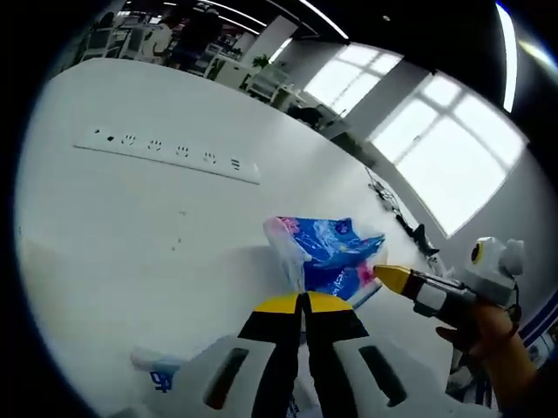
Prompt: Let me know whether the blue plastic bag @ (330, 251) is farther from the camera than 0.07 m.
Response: Yep

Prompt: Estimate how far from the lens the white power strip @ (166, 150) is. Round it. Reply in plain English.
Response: Close to 0.18 m.

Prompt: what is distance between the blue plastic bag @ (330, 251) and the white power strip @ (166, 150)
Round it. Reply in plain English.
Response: The distance is about 0.23 m.

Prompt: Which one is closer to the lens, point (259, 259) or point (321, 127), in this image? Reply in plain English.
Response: Point (259, 259), it seems.

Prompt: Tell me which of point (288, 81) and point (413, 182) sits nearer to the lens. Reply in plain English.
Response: Point (413, 182), by the look of it.

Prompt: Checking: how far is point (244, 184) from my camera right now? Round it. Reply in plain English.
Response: I'd estimate 0.24 m.

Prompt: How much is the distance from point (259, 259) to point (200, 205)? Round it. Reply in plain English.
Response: About 0.08 m, straight-line.

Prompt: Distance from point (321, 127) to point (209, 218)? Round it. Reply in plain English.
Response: I'd say 2.27 m.

